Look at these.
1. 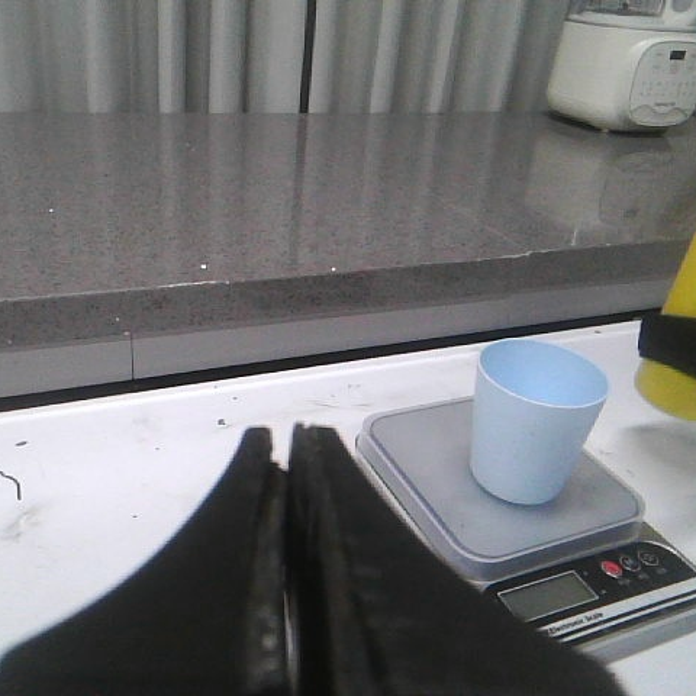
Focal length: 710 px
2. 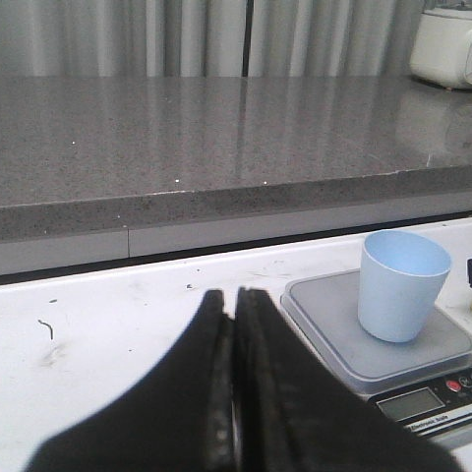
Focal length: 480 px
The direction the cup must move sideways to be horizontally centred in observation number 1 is left.
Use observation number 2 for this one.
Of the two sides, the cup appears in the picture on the right.
